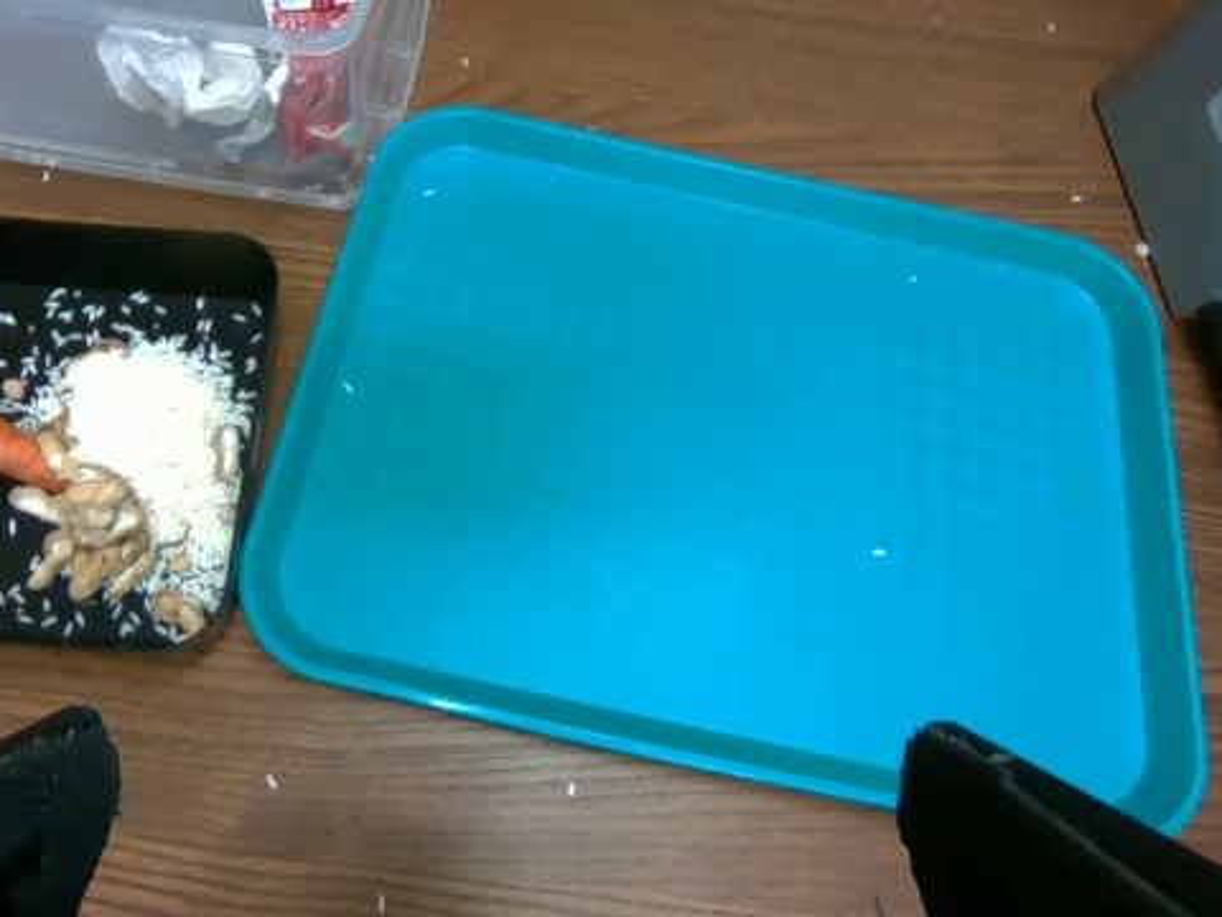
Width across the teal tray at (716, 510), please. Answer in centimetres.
About 40.9 centimeters

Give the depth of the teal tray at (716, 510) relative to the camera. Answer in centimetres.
About 37.9 centimeters

